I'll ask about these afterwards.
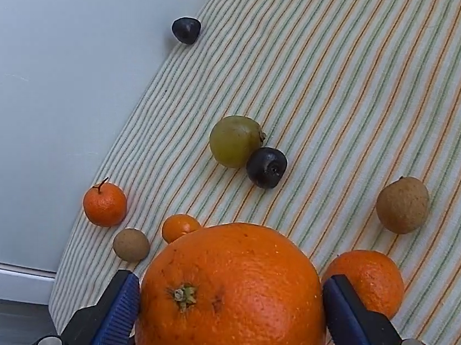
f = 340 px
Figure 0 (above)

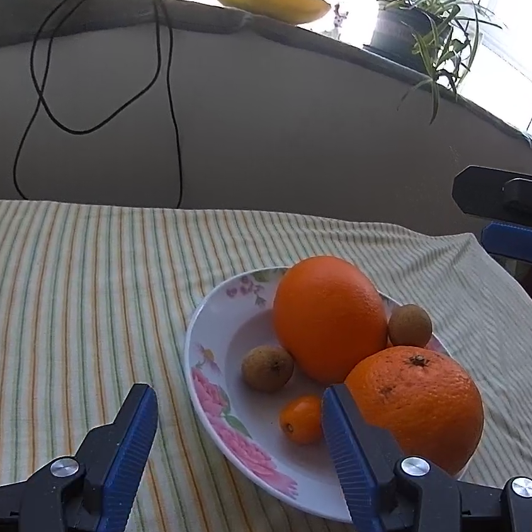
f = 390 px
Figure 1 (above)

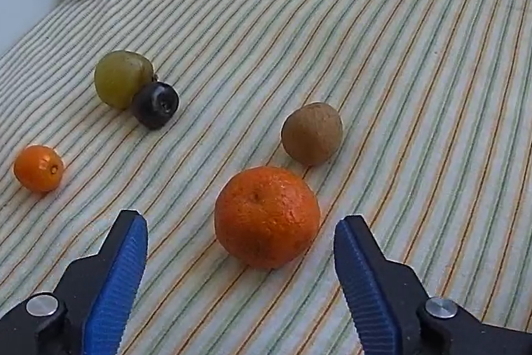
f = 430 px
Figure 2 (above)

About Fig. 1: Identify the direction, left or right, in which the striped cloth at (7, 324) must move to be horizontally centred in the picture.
Right.
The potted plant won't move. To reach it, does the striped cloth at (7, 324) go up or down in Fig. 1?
Up.
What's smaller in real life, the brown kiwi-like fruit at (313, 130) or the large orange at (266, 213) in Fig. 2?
The brown kiwi-like fruit.
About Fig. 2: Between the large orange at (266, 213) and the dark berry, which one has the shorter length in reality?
The dark berry.
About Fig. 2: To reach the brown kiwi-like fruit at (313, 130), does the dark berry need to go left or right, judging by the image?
Right.
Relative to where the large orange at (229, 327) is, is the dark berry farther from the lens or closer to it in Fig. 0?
Farther.
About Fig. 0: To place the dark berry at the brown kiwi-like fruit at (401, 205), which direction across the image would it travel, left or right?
Right.
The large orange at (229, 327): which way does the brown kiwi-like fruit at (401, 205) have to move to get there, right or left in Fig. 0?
Left.
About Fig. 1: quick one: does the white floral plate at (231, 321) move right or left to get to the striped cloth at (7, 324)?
Left.
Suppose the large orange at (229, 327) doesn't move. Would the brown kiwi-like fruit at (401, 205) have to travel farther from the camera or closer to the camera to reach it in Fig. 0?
Closer.
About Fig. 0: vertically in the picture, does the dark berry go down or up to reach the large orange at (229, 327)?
Down.
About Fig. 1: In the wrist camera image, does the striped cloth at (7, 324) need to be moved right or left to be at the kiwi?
Right.
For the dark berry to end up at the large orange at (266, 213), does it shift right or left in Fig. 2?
Right.
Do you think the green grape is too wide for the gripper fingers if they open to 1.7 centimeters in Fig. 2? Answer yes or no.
Yes.
